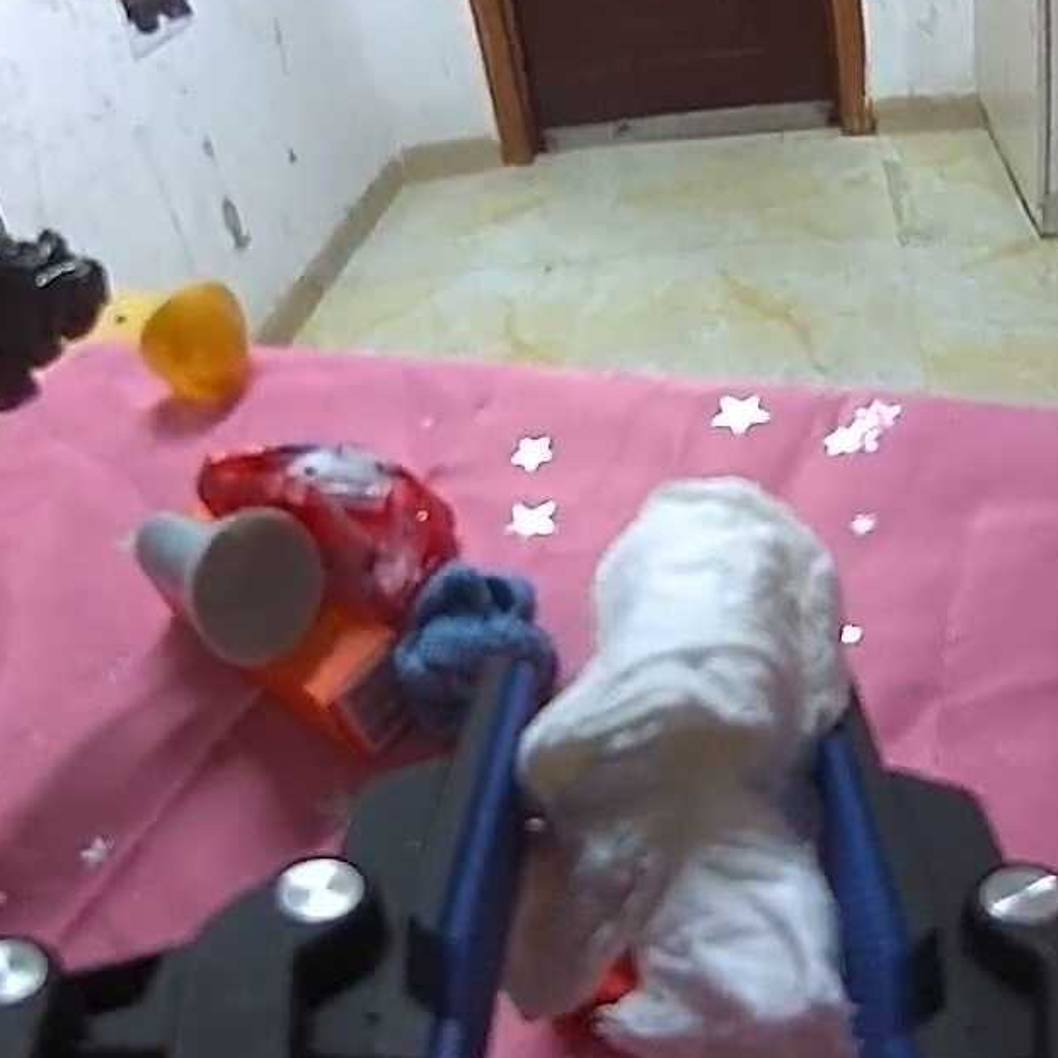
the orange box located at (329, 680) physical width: 1.2 inches.
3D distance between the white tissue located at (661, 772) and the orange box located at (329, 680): 5.4 inches.
